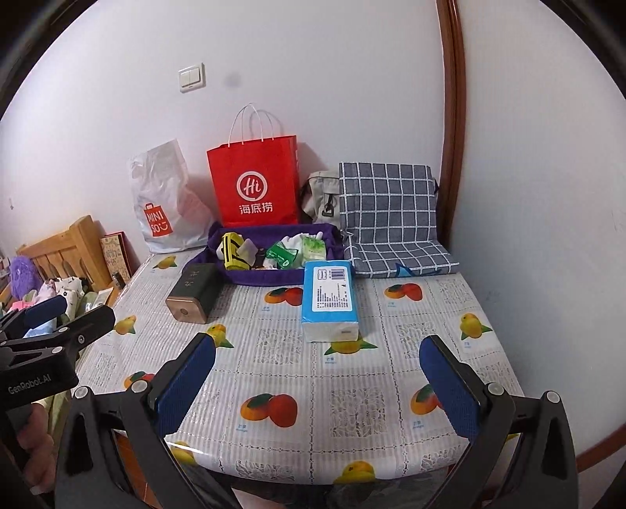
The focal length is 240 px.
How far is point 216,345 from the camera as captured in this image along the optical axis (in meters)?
0.39

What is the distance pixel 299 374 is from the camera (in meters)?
0.34

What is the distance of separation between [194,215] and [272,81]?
44.7 centimetres

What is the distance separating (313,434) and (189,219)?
0.59m

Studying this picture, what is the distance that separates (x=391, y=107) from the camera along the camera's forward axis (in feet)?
1.92

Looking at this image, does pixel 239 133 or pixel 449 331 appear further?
pixel 239 133

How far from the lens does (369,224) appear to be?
59.4cm

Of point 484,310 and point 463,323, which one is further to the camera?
point 484,310

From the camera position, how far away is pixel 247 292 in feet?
1.64

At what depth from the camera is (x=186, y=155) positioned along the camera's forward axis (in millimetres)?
643

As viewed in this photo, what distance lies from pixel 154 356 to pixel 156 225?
379 millimetres

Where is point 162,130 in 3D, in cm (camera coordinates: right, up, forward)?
(-51.5, 44.9, 57.9)

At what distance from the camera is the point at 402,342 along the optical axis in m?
0.38

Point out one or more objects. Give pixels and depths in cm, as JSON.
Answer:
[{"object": "purple fabric tray", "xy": [250, 276], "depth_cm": 50.3}, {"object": "blue-and-white soft tissue pack", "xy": [330, 304], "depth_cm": 38.8}, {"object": "fruit-print tablecloth", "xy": [352, 392], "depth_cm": 31.5}]

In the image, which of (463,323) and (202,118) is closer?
(463,323)

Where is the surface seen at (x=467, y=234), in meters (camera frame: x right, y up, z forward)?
(0.469, 0.099, 0.652)

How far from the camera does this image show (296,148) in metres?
0.63

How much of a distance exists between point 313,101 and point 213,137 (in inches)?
12.72
